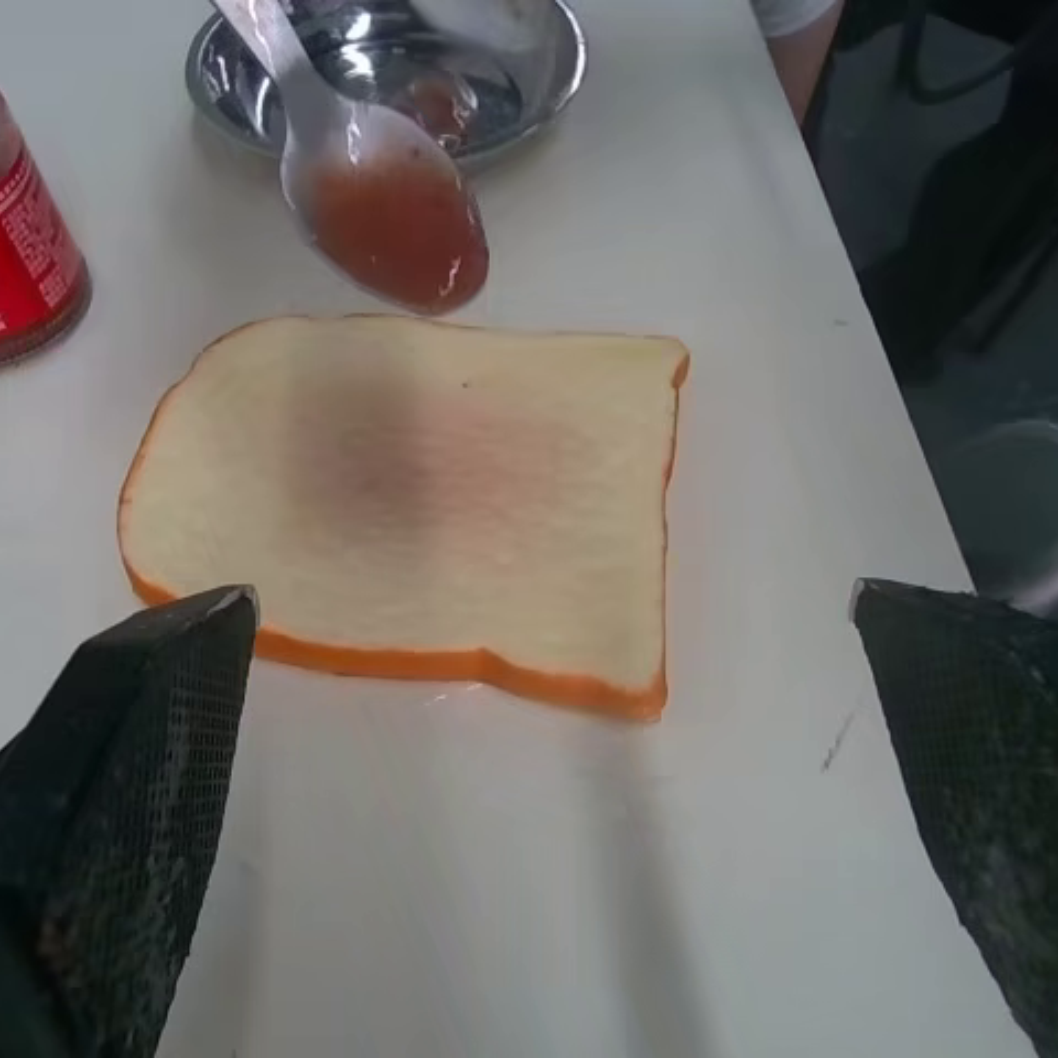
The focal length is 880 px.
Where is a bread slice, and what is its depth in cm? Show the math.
Position in the image: (433, 494)
Endpoints: (123, 486), (664, 529)
Size in pixels = √((664 − 123)² + (529 − 486)²) = 543 px
Physical size ≈ 13.1 cm
Distance from the camera = focal length × physical size ÷ size in pixels = 880 × 13.1 ÷ 543 = 21.2 cm
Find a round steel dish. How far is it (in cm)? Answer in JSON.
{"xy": [477, 98], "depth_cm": 31.6}
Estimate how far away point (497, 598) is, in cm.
20.1
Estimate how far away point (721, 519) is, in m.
0.216
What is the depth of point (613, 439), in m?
0.220
